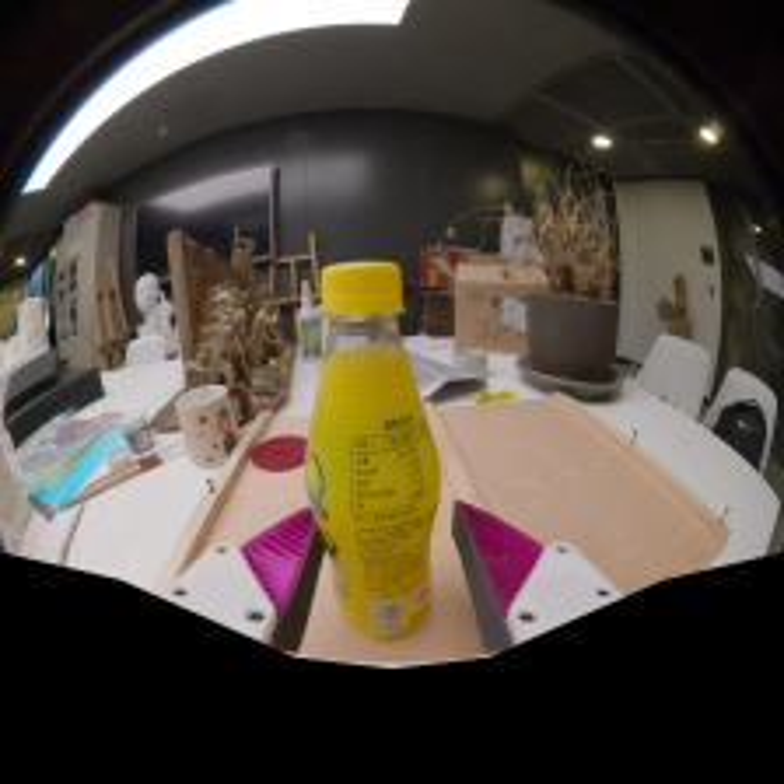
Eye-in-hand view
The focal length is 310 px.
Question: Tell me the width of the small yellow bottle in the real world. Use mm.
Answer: around 52 mm

